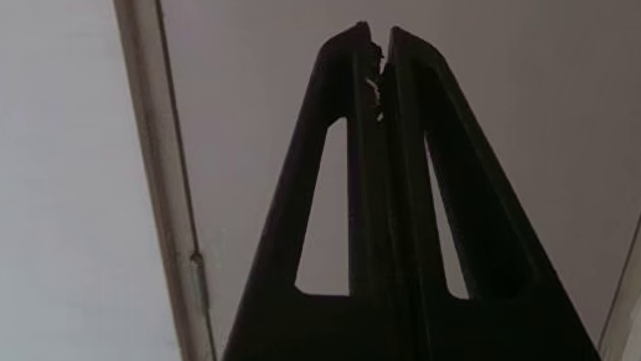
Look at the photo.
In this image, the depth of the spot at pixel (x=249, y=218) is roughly 35.9 inches.
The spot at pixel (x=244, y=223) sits 36.4 inches from the camera.
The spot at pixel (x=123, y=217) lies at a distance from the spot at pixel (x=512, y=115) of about 16.7 inches.
